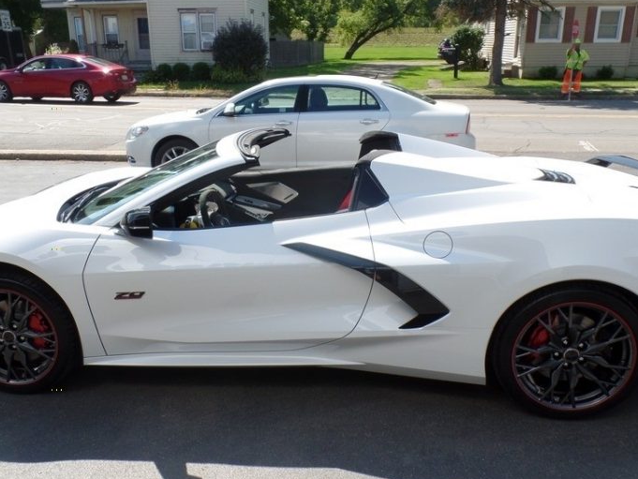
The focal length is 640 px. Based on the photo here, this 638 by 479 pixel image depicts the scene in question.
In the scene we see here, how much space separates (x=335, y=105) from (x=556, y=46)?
25.4 meters

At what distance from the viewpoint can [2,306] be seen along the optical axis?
11.6 feet

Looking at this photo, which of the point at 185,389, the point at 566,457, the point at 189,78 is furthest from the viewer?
the point at 189,78

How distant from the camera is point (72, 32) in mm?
36116

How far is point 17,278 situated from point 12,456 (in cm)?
93

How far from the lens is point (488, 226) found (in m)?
3.19

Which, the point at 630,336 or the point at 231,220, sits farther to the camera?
the point at 231,220

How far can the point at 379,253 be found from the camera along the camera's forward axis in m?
3.22

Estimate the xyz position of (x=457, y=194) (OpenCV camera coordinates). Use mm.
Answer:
(737, -238, 3397)

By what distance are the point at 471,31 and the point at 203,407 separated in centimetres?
3469

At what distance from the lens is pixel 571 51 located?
863 inches

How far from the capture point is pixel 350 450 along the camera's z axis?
3.12 metres

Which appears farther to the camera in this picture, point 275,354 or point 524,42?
point 524,42

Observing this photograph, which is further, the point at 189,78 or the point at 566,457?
the point at 189,78

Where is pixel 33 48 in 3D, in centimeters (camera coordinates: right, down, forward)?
(-2002, -1337, 4481)

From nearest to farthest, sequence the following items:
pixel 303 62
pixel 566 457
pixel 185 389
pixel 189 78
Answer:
1. pixel 566 457
2. pixel 185 389
3. pixel 189 78
4. pixel 303 62

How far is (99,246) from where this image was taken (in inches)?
134

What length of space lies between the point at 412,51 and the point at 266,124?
5951 centimetres

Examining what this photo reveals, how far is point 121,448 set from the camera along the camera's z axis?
10.3 feet

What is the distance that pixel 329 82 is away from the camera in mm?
8771

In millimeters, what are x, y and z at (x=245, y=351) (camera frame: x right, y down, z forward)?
(-393, 605, 3401)

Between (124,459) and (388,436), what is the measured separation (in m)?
1.31

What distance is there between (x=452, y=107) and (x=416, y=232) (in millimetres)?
6145
